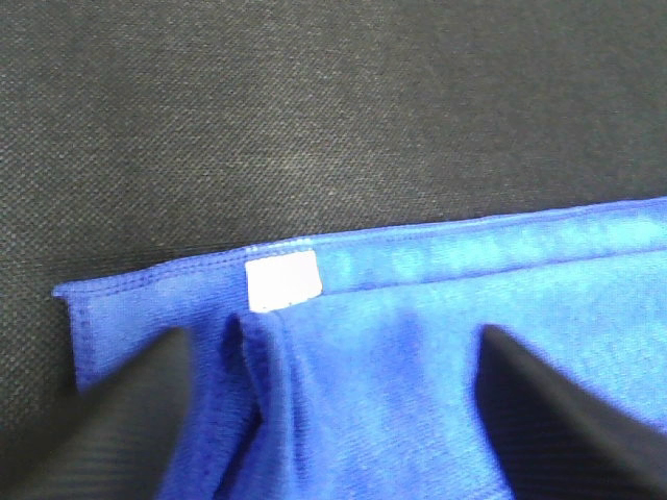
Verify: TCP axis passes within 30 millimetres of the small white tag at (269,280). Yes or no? yes
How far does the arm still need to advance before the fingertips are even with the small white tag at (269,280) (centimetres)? 4.9 centimetres
